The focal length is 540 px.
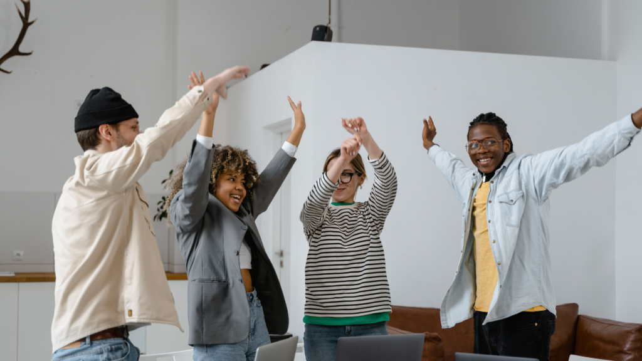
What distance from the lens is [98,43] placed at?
191 inches

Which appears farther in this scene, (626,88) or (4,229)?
(4,229)

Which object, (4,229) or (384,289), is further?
(4,229)

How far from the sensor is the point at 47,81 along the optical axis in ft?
15.4

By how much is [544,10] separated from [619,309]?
2494mm

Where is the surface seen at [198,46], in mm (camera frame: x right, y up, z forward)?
(-1122, 1226, 4961)

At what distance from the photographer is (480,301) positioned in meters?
2.11

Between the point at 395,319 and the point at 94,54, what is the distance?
3519mm

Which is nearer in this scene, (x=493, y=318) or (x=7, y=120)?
(x=493, y=318)

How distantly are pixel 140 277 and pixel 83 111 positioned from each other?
0.53m

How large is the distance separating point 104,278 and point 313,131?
6.72 ft

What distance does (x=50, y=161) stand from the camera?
4672 millimetres

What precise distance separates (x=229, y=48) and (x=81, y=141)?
3.66m

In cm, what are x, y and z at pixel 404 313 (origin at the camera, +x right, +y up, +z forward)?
(51, -82, 332)

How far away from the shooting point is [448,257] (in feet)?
11.6

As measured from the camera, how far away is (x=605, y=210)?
378cm

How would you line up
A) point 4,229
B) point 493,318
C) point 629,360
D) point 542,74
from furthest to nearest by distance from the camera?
1. point 4,229
2. point 542,74
3. point 629,360
4. point 493,318

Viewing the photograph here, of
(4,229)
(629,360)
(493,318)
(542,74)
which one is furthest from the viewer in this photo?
(4,229)

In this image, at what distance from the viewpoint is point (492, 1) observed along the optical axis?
5340 mm

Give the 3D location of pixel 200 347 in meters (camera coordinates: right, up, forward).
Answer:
(-0.40, -0.55, 1.79)

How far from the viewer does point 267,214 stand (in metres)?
4.23

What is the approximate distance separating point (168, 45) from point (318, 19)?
1.50 meters

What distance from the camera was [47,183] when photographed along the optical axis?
4648mm
